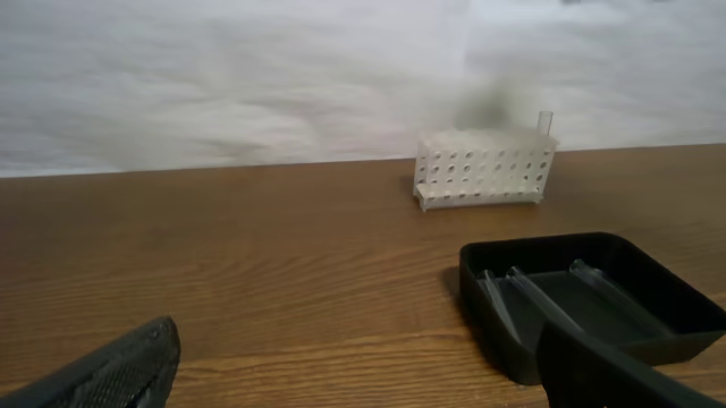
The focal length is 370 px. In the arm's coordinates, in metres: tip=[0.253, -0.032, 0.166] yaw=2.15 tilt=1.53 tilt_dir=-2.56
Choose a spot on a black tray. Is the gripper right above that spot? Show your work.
Black tray: pixel (639, 311)
Going straight down, the gripper lands: below the image
Offset right in the image ≈ 0.263 m
Offset up in the image ≈ 0.191 m
Image right, in the arm's axes = (cos(yaw), sin(yaw)) = (cos(2.15), sin(2.15)) = (-0.547, 0.837)
Image up, in the arm's axes = (-sin(yaw), cos(yaw)) = (-0.837, -0.547)
Move = offset right × image right + offset up × image up = 0.263 × (-0.547, 0.837) + 0.191 × (-0.837, -0.547) = (-0.304, 0.116) m
Target = tip + move = (0.253, -0.032) + (-0.304, 0.116) = (-0.051, 0.084) m
Distance to move = √((-0.304)² + 0.116²) = 0.325 m
Lined up (within 0.02 m)? 0.325 ≥ 0.02, so no
